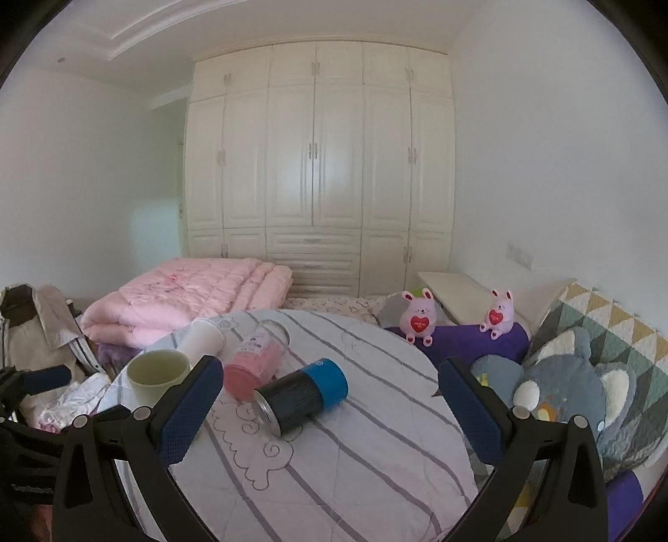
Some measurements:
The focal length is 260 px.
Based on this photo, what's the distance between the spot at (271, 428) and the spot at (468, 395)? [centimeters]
~24.6 centimeters

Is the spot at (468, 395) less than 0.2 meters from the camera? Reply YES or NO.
YES

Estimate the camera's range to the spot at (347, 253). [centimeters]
~210.2 centimeters

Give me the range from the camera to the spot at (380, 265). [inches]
~83.6 inches

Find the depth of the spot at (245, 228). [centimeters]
~206.7 centimeters

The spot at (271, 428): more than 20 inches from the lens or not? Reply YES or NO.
NO

